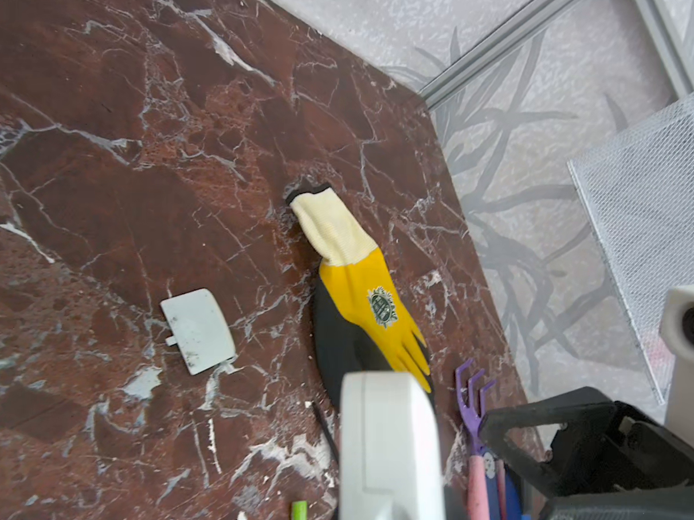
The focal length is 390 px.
1. The surface at column 426, row 310 — depth?
Looks like 48.9 cm.
2. I want to know how far the surface at column 248, row 363 is from the camera.
I'd say 29.2 cm.
3. Is the surface at column 91, row 450 nearer than 10 cm to the camera or not? (yes/no)
no
4. whats closer to the camera the surface at column 335, row 286 or the surface at column 67, row 488
Closer: the surface at column 67, row 488
5. What's the distance to the surface at column 130, row 66 from the camera position?
Close to 32.1 cm.
6. Depth of the surface at column 300, row 114 from the viewer?
It's about 44.8 cm away.
7. Distance of the surface at column 426, row 310 relative to the surface at column 91, row 450?
~36.2 cm
8. need distance the surface at column 335, row 286 to the surface at column 248, row 363
Somewhere around 9.5 cm.
